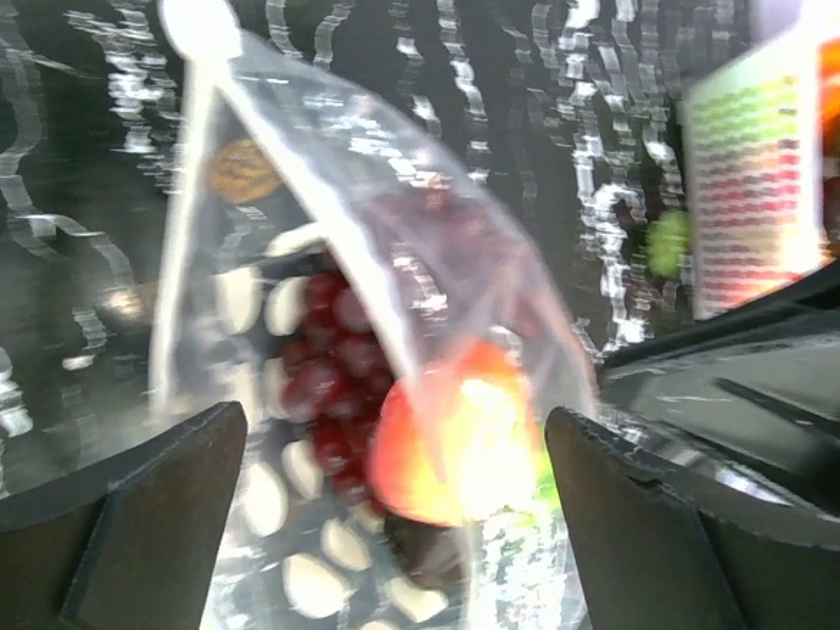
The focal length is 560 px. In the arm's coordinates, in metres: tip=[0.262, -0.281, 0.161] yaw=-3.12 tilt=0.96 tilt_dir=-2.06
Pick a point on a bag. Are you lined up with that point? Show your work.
Bag: pixel (366, 589)
Where the gripper would land, going straight down: (222, 370)
Gap right in the image ≈ 0.085 m
Gap up in the image ≈ -0.135 m
Image right, in the arm's axes = (cos(yaw), sin(yaw)) = (cos(-3.12), sin(-3.12)) = (-1.000, -0.022)
Image up, in the arm's axes = (-sin(yaw), cos(yaw)) = (0.022, -1.000)
Move = gap right × image right + gap up × image up = 0.085 × (-1.000, -0.022) + (-0.135) × (0.022, -1.000) = (-0.088, 0.133) m
Goal = tip + move = (0.262, -0.281) + (-0.088, 0.133) = (0.174, -0.148) m
Length of the move = √((-0.088)² + 0.133²) = 0.159 m
Lined up (within 0.02 m)? 0.159 ≥ 0.02, so no
